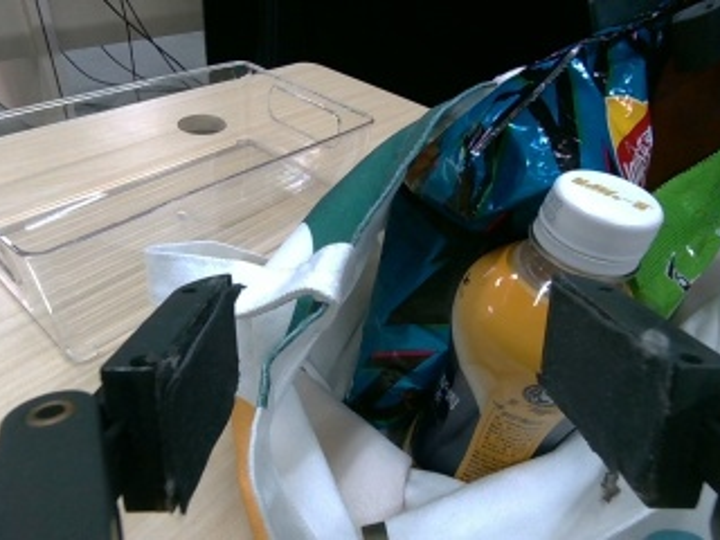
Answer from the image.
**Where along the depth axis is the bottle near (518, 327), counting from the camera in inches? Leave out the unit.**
5.8

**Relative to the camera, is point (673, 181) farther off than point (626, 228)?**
yes

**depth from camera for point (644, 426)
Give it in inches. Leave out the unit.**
2.8

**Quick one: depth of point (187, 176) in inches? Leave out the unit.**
16.7

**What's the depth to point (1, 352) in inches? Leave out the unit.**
10.4

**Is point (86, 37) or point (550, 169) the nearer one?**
point (550, 169)

